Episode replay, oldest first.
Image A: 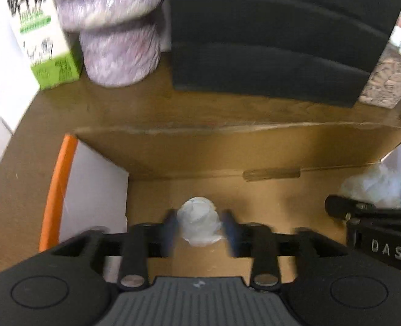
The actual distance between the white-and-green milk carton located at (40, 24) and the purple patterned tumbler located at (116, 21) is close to 12.5 centimeters.
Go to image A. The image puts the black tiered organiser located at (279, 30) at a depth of 20.2 centimeters.
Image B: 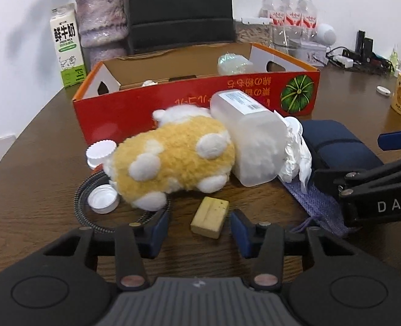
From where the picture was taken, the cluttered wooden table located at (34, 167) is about 25.3 centimeters away.
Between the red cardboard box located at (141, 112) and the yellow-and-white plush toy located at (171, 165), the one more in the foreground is the yellow-and-white plush toy.
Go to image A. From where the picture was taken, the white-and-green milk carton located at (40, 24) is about 19.8 centimeters away.
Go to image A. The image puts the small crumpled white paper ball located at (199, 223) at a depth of 16.1 centimeters.
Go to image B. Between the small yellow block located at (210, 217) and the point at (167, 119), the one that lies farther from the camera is the point at (167, 119).
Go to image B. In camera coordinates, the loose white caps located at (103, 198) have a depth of 19.1 centimeters.
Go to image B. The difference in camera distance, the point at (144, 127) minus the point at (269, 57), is -13.0 centimeters.
